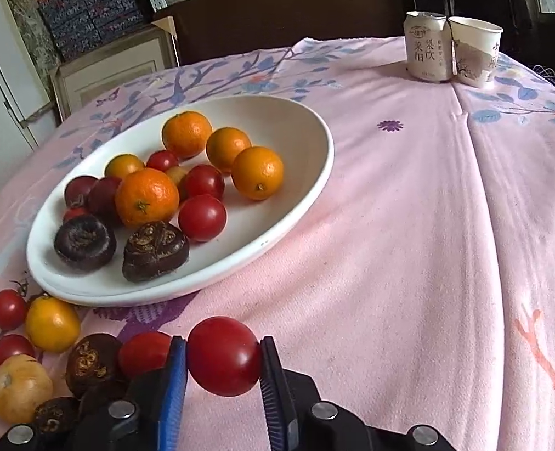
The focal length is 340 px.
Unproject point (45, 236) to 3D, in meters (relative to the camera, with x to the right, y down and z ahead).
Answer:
(-0.194, 0.005, 0.237)

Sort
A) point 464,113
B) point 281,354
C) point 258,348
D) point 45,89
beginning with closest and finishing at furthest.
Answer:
point 258,348 → point 281,354 → point 464,113 → point 45,89

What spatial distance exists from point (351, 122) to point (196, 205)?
0.642 feet

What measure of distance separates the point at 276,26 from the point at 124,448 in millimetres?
1262

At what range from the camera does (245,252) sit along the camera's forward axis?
0.540 ft

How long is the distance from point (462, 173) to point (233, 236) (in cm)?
18.4

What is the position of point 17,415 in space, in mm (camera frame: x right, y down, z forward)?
(-141, 104, 123)

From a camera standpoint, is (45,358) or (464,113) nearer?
(45,358)

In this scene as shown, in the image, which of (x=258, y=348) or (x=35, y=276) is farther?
(x=35, y=276)

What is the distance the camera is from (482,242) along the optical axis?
18.5 cm

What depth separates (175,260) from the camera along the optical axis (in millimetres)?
194

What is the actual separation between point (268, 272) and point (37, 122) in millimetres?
1579

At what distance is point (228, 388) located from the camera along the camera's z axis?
10.9 centimetres

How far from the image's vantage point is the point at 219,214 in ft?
0.683

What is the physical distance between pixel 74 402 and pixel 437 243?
0.743 feet

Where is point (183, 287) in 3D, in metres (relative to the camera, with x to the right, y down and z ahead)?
(-0.045, 0.030, 0.156)

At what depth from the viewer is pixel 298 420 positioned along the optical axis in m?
0.074

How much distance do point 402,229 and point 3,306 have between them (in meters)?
0.289

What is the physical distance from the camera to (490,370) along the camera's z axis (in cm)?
12.7

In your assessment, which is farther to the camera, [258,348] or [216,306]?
[216,306]

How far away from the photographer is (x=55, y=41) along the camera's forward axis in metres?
1.213

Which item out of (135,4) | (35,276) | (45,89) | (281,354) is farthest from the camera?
(45,89)

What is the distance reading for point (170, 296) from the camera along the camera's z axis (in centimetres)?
16.4
